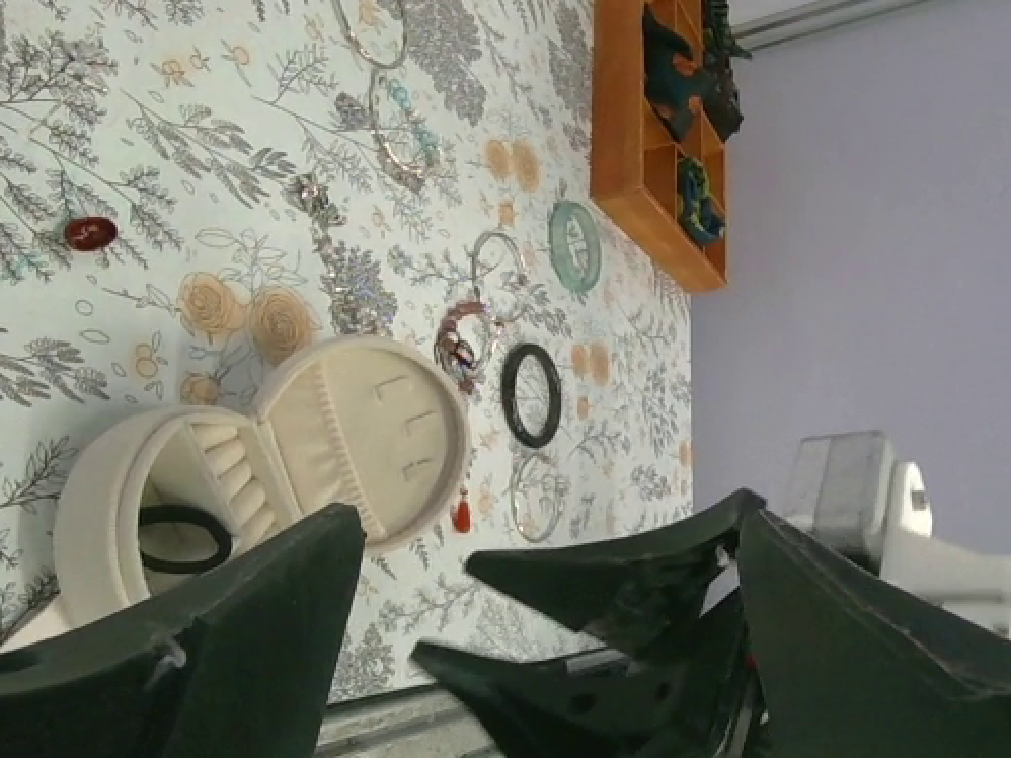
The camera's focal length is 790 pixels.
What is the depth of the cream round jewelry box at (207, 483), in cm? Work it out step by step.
Real size ≈ 17.3 cm
Edge pixels: (56, 523), (464, 417)
Size in the image = sqrt((464 - 56)^2 + (523 - 417)^2) = 422 px
Distance from the camera = focal length * real size / size in the image = 790 * 17.3 / 422 = 32.4 cm
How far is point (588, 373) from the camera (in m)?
0.677
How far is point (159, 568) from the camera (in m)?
0.289
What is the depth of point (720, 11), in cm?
89.8
